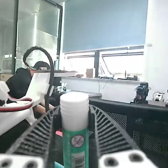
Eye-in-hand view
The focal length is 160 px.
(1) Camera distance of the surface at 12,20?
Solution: 2.383 m
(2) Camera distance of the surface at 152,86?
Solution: 2.175 m
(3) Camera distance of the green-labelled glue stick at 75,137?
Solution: 0.120 m
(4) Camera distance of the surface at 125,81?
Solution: 2.439 m
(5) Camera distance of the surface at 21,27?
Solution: 2.529 m
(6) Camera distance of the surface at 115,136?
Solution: 0.092 m
